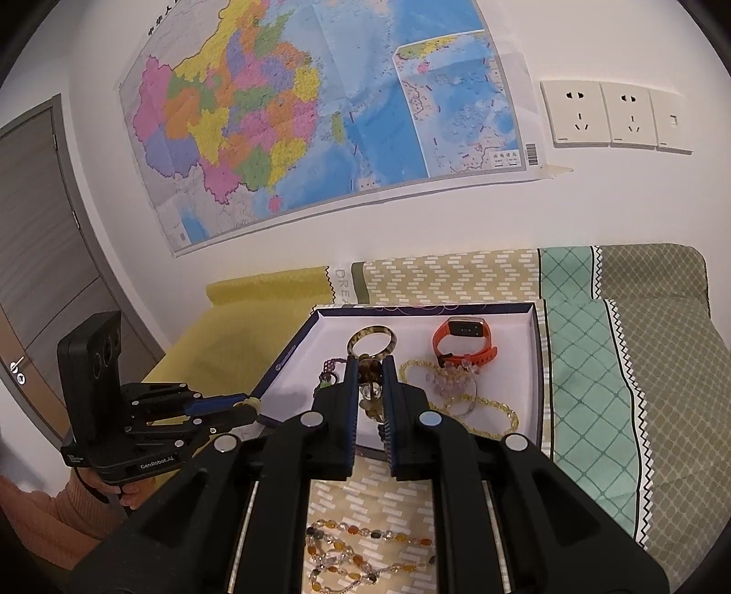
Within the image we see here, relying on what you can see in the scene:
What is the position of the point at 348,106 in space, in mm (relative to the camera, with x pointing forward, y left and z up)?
(328, 28, 261)

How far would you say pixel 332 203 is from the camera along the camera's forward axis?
0.434 m

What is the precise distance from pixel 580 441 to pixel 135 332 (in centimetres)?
175.1

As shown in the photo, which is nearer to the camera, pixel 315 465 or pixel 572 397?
pixel 315 465

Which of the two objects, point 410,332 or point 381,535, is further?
point 410,332

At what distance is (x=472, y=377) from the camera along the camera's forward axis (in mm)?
259

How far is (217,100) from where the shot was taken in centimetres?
37.4

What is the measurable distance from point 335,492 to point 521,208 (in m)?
0.394

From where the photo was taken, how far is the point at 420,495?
7.08 inches

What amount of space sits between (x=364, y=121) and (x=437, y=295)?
27.7 cm

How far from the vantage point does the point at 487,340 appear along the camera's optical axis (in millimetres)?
276

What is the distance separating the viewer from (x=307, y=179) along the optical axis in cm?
42.2

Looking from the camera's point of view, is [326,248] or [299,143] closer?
[299,143]

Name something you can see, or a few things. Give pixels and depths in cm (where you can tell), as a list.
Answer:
- map (320, 114): 34.7 cm
- multicolour bead necklace (358, 560)

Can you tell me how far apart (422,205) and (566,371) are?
0.285 meters

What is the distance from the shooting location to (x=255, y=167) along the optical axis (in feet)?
1.446

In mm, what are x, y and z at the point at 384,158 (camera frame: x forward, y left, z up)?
(361, -22, 189)

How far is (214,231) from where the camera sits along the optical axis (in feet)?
1.921
